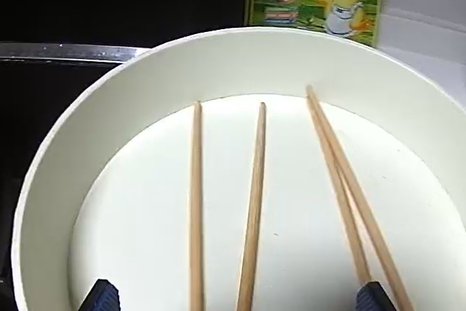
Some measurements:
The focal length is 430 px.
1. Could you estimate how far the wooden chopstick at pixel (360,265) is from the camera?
~24.8 cm.
